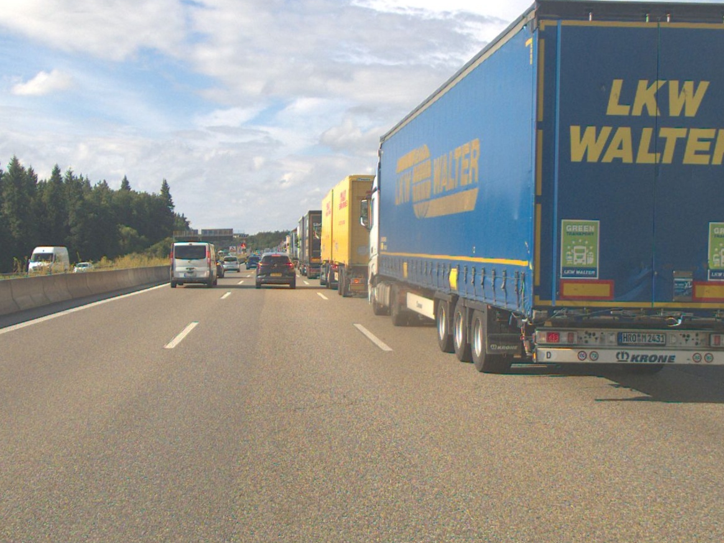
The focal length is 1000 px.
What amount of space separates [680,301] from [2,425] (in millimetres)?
6830

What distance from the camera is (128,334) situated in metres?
19.0

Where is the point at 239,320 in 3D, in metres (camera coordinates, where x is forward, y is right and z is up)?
(23.40, -2.86, -1.09)

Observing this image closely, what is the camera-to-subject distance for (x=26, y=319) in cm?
2335

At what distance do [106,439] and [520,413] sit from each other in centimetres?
408

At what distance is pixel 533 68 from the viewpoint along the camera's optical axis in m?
10.7

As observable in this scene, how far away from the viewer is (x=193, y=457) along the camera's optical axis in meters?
7.59

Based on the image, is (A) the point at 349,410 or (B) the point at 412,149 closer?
(A) the point at 349,410

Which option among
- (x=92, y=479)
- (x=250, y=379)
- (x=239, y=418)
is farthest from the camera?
(x=250, y=379)

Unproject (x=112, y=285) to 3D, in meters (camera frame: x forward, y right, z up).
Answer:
(41.00, -10.33, -0.55)

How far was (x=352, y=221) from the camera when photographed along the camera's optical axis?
33.5 meters

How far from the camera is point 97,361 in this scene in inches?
558

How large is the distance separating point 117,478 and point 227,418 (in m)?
2.61

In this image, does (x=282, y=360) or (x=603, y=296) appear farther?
(x=282, y=360)

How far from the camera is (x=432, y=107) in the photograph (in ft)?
56.3

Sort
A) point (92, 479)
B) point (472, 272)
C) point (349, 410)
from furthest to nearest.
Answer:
1. point (472, 272)
2. point (349, 410)
3. point (92, 479)

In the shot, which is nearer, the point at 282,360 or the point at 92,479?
the point at 92,479

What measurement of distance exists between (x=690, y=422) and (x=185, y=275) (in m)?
35.8

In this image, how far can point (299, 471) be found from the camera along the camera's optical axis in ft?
23.3

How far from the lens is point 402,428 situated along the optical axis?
356 inches

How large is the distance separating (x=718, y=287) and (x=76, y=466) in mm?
6817

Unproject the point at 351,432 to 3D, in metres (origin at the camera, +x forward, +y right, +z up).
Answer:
(8.85, -0.09, -1.34)

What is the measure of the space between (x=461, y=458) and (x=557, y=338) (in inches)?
131
